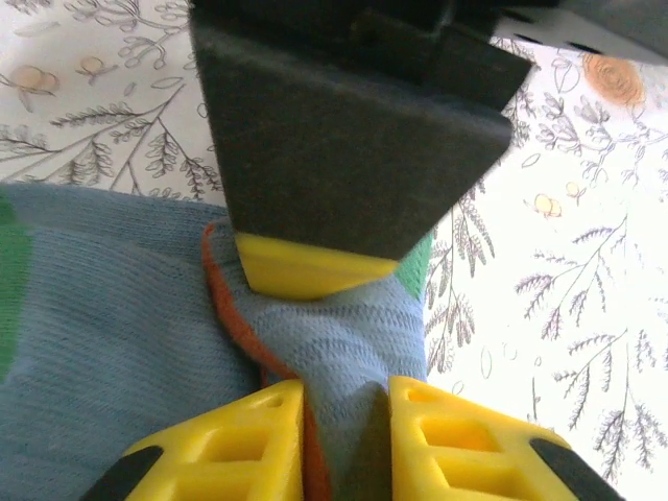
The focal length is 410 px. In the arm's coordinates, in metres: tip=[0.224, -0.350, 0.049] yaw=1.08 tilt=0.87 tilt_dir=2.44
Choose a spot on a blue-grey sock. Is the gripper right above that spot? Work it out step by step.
Blue-grey sock: at (115, 343)
Spot straight below the gripper: (345, 400)
Error right in the image ≈ -0.058 m
Error up in the image ≈ 0.015 m
Image right, in the arm's axes = (cos(yaw), sin(yaw)) = (cos(1.08), sin(1.08)) = (0.471, 0.882)
Image up, in the arm's axes = (-sin(yaw), cos(yaw)) = (-0.882, 0.471)
Move = error right · image right + error up · image up = -0.058 · (0.471, 0.882) + 0.015 · (-0.882, 0.471) = (-0.041, -0.044) m
Goal = tip + move = (0.224, -0.350) + (-0.041, -0.044) = (0.183, -0.394) m
Distance to move = √((-0.041)² + (-0.044)²) = 0.060 m
Lined up (within 0.02 m)? 0.060 ≥ 0.02, so no
